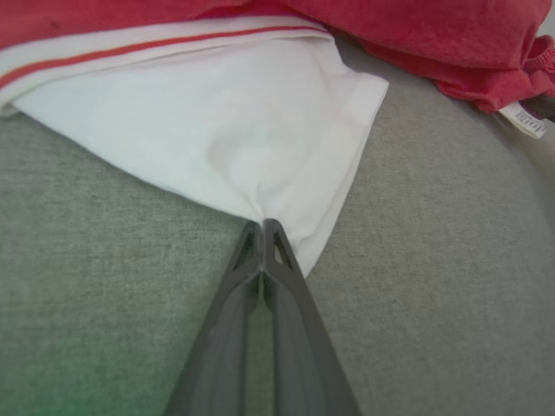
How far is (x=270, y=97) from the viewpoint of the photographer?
0.404 feet

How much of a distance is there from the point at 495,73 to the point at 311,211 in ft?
0.574

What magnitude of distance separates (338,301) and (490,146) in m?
0.162

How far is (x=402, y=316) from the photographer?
0.345 feet

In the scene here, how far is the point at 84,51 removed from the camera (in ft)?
0.300

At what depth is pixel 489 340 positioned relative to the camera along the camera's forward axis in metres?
0.116

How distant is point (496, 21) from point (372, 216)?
143mm

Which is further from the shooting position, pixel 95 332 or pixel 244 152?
pixel 244 152

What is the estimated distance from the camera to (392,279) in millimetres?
112

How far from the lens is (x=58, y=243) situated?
7.5cm

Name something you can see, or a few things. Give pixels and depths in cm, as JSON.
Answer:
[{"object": "white sleeve", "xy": [235, 133], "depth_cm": 10.9}]

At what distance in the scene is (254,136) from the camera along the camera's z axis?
113 millimetres

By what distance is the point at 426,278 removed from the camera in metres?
0.118

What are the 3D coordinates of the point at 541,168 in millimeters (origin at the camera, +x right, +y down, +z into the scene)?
(179, -27, 196)

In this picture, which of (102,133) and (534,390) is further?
(534,390)

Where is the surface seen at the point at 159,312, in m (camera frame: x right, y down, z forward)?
(-0.033, 0.029, 0.077)

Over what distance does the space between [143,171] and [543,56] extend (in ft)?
0.871

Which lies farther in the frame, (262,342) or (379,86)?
(379,86)
